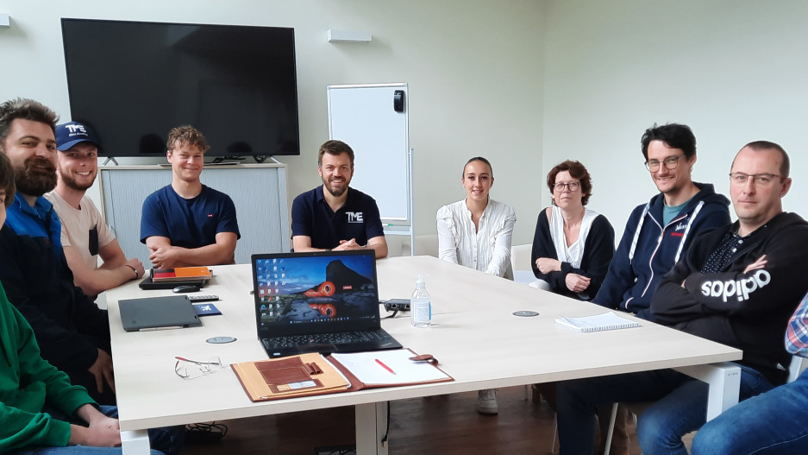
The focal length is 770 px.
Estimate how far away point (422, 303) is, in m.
2.412
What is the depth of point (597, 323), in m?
2.383
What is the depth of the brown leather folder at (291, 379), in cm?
183.2
